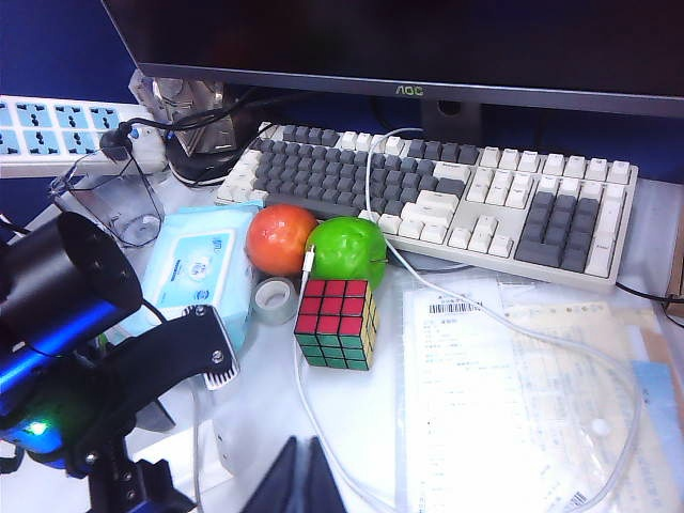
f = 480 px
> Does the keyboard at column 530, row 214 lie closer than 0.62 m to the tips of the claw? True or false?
true
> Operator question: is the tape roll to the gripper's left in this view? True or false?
true
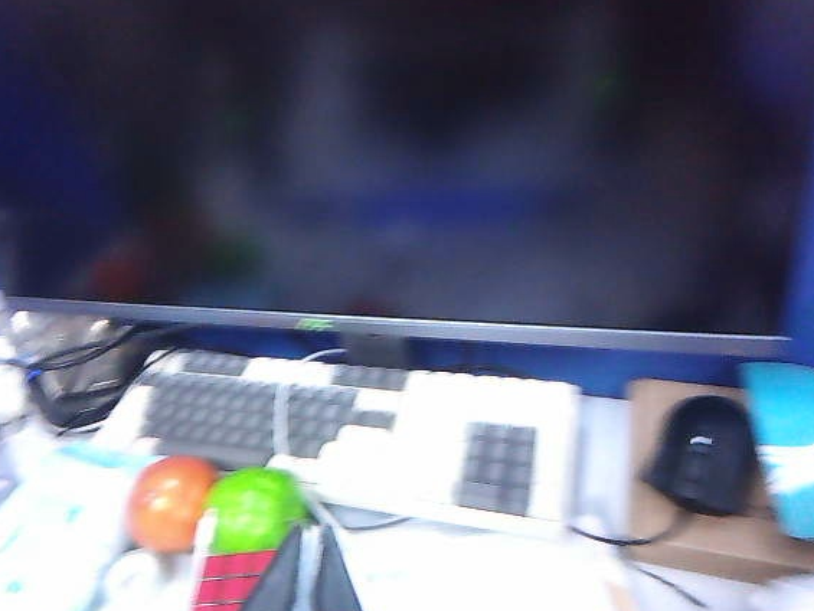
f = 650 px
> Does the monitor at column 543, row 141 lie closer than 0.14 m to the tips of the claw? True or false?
false
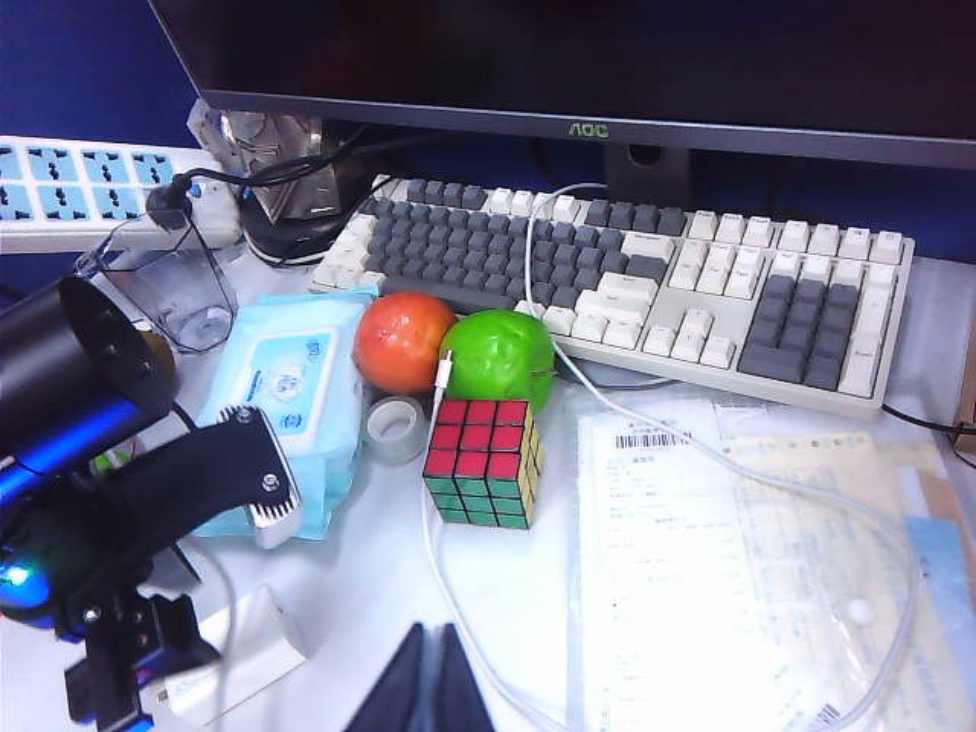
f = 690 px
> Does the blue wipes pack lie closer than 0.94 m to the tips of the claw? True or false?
true
